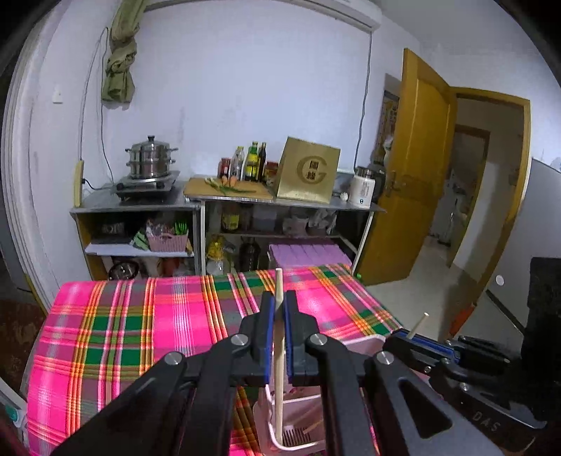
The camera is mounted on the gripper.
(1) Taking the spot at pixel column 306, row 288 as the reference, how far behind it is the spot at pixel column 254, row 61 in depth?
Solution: 0.523 meters
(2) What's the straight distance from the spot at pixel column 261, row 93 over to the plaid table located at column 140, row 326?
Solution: 1.388 meters
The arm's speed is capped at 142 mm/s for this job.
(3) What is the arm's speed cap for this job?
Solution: 142 mm/s
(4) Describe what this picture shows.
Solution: A black gripper holds a pale wooden stick above a pale pink container on a plaid-covered table, with a kitchen counter, bottles, a steel pot and an open door in the background.
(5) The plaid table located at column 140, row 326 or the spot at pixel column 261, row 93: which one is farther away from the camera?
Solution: the spot at pixel column 261, row 93
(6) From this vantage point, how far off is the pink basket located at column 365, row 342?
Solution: 0.213 meters
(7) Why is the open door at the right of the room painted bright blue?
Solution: The open door isn't blue; it is a yellowish-brown colour.
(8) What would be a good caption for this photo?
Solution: A robot gripper handles a wooden stick over a colourful plaid tablecloth in a home kitchen.
